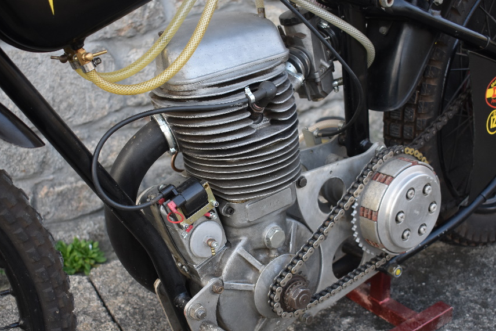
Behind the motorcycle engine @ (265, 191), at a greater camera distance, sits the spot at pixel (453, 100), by 171 mm.
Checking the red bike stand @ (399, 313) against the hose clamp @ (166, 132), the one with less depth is the hose clamp.
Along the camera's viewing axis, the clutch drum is 1158 mm out.
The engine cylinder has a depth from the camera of 1037 mm.
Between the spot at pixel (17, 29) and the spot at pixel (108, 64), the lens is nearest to the spot at pixel (17, 29).
